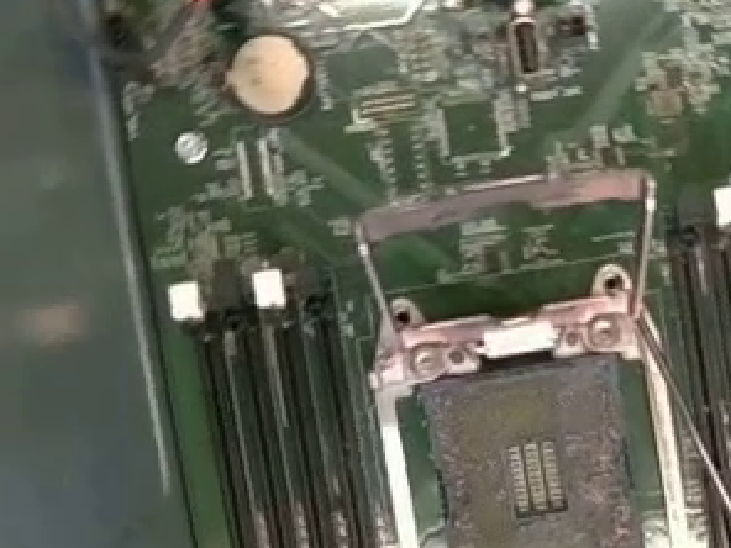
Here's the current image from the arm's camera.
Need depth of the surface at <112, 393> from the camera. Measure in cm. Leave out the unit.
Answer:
23.6
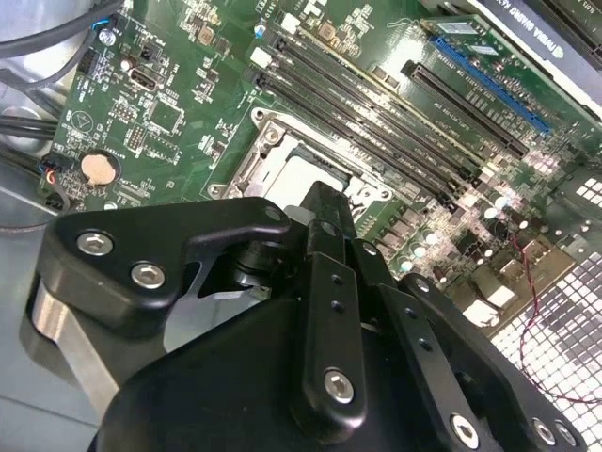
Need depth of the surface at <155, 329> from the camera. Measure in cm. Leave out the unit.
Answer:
7.1
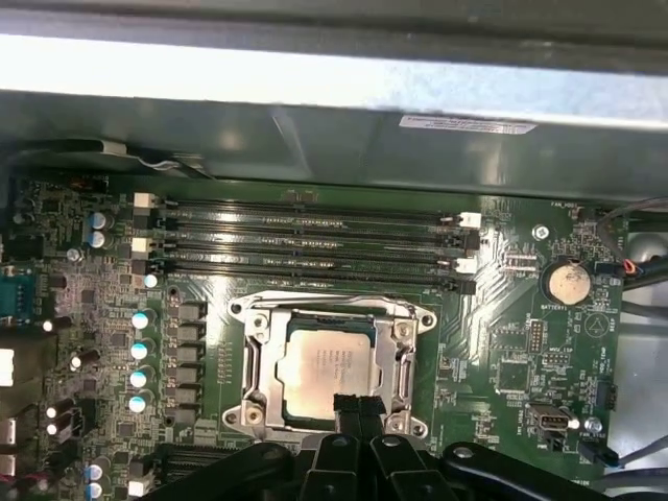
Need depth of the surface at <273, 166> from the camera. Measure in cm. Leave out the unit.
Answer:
17.5
